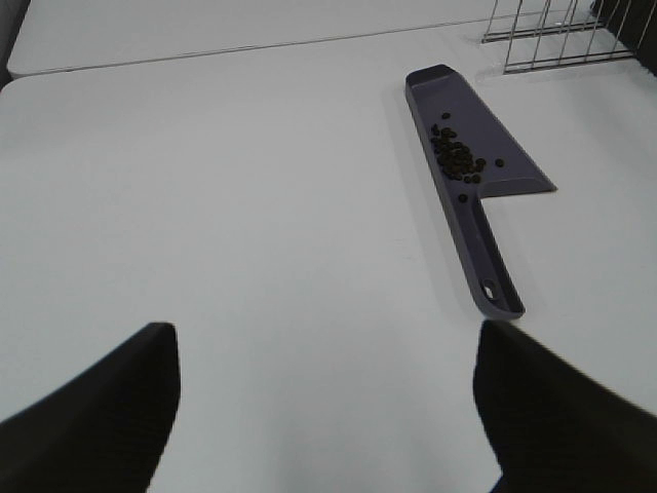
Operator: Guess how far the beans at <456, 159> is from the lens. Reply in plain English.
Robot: From where the picture was taken, the beans at <456, 159> is about 21.0 inches away.
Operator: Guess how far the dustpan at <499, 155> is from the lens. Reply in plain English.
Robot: From where the picture was taken, the dustpan at <499, 155> is about 21.1 inches away.
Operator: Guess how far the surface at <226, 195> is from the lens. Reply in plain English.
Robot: From where the picture was taken, the surface at <226, 195> is about 20.1 inches away.
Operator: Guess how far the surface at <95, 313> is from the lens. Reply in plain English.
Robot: From where the picture was taken, the surface at <95, 313> is about 16.7 inches away.
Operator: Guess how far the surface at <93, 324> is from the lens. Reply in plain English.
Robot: From where the picture was taken, the surface at <93, 324> is about 16.4 inches away.
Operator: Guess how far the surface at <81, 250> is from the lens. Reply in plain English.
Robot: From where the picture was taken, the surface at <81, 250> is about 18.5 inches away.
